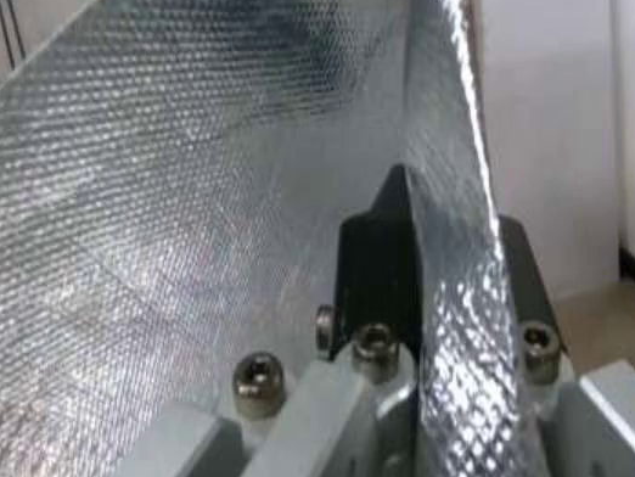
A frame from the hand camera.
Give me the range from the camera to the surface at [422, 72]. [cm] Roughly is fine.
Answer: 13 centimeters.
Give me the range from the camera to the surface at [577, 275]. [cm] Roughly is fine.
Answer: 149 centimeters.
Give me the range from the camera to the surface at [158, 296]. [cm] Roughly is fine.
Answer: 17 centimeters.
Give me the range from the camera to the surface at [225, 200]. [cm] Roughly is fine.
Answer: 17 centimeters.
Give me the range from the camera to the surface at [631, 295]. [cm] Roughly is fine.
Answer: 142 centimeters.
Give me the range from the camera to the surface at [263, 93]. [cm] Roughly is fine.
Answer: 17 centimeters.
